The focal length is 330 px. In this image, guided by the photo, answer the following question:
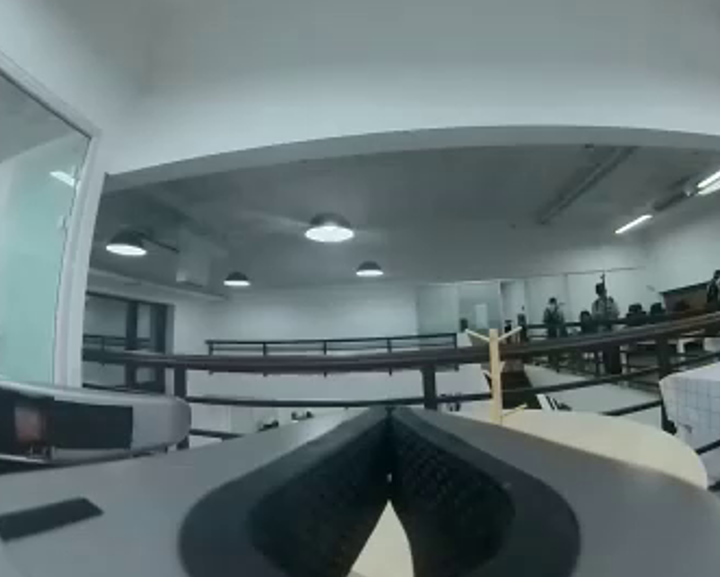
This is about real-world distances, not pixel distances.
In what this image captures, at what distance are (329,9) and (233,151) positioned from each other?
1.226 m

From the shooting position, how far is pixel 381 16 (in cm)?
174.8

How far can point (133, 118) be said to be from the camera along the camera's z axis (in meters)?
1.942

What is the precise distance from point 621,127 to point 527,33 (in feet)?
2.918

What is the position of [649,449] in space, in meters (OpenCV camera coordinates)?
(0.679, 0.415, 0.592)

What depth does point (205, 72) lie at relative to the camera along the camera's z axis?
6.212 ft

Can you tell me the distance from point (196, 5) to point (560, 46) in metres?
2.718

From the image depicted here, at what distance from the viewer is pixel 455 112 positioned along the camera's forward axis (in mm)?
1587

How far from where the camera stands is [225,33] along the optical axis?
190.4cm

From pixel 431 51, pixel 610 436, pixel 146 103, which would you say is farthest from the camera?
pixel 146 103

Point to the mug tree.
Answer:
(497, 366)

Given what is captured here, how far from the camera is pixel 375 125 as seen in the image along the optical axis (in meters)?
1.641

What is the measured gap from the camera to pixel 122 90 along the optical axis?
1866mm

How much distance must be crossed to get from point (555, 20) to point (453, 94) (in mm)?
1117

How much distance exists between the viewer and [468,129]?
5.194 ft

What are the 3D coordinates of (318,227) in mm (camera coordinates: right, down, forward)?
(-422, -606, 3266)

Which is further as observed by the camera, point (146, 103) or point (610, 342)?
point (146, 103)

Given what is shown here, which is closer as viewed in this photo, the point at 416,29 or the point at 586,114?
the point at 586,114
